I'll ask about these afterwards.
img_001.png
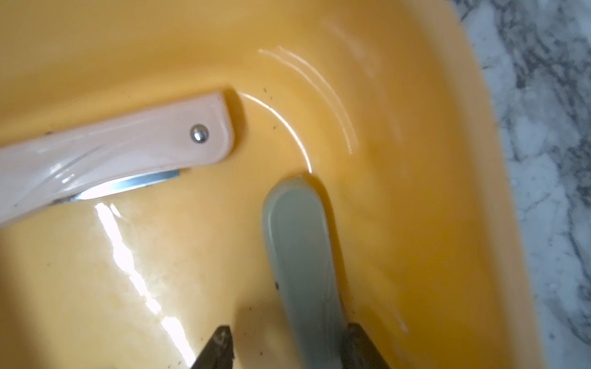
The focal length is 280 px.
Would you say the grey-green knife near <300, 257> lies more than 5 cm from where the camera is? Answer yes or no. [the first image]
Yes.

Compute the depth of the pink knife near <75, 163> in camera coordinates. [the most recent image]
8.5 cm.

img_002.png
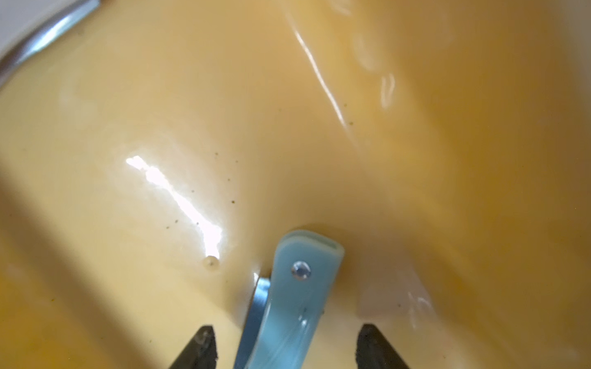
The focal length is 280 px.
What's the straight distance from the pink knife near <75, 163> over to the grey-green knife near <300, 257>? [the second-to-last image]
7.9 cm.

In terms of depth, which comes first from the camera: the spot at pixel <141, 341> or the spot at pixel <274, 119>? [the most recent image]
The spot at pixel <274, 119>.

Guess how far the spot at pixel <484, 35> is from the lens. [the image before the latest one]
11.0 cm.

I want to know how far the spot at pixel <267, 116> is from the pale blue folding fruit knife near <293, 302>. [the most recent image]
6.1 cm.

